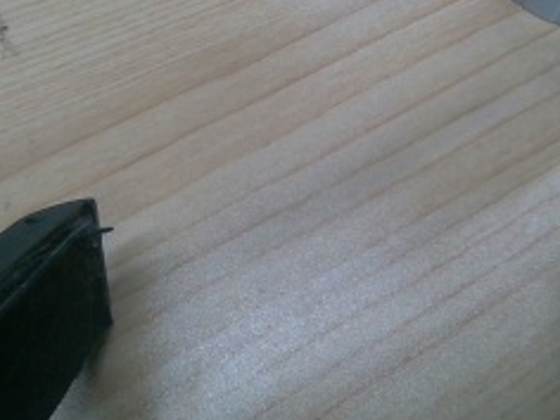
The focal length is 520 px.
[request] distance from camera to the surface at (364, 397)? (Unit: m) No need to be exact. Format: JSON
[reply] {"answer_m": 0.09}
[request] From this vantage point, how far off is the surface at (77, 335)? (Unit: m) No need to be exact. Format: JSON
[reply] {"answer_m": 0.08}
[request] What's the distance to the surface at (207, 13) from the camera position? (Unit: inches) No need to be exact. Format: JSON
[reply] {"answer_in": 5}
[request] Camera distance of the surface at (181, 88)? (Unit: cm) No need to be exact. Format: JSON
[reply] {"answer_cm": 12}
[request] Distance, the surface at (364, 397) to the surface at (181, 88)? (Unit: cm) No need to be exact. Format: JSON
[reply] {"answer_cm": 8}
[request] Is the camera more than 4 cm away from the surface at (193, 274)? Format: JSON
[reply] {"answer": true}
